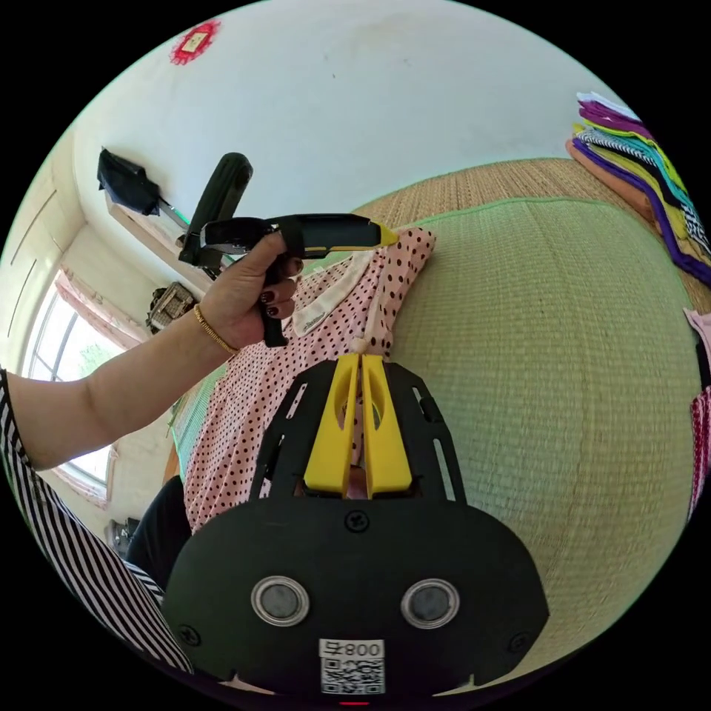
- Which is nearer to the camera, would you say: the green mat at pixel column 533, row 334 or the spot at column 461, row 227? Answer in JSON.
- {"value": "green mat at pixel column 533, row 334"}
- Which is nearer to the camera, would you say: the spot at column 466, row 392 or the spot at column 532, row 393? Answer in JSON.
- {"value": "spot at column 532, row 393"}
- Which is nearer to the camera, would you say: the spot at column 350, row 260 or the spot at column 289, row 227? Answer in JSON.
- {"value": "spot at column 289, row 227"}
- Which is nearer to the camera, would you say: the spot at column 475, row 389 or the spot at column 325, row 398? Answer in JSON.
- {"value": "spot at column 325, row 398"}
